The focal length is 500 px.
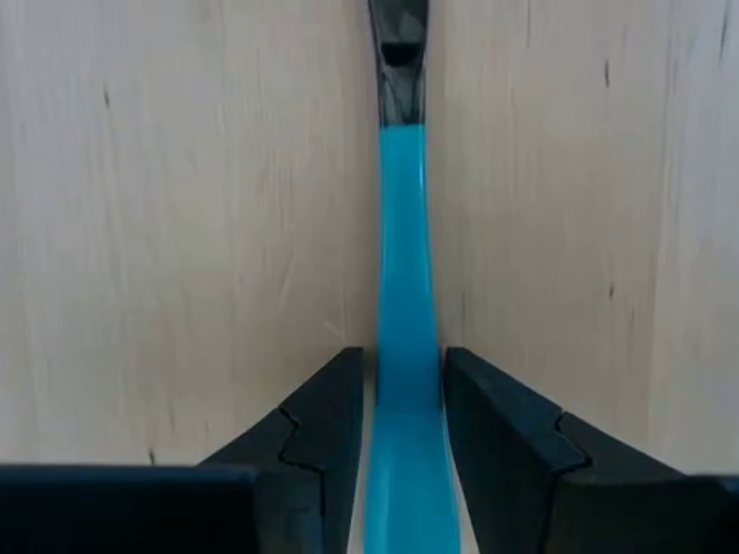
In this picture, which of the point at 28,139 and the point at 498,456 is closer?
the point at 498,456

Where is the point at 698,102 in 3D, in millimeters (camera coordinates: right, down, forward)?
(69, -37, 107)

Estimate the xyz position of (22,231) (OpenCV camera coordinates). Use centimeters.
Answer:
(-7.6, -1.0, 10.6)

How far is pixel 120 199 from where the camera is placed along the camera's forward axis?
0.347ft

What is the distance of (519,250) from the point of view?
10.9cm

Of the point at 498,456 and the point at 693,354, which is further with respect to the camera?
the point at 693,354

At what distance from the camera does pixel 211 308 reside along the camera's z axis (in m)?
0.109

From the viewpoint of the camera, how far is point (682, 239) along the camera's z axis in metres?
0.110

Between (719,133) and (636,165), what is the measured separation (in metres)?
0.019

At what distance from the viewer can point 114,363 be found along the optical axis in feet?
0.359

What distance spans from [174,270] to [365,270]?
42 mm

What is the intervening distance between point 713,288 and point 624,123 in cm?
4.2

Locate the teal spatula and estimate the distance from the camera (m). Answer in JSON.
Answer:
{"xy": [404, 293], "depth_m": 0.102}

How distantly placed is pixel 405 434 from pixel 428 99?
7.1 centimetres

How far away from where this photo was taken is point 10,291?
10.7cm

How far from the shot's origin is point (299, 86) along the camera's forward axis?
104 millimetres

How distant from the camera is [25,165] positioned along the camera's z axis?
0.104 m
